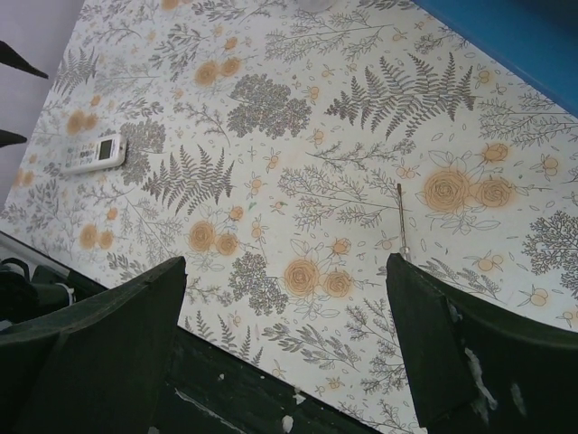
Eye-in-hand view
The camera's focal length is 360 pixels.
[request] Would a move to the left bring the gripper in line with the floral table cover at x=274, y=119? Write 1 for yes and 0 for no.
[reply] 1
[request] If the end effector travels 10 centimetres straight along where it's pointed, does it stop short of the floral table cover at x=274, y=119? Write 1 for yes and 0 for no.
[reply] 1
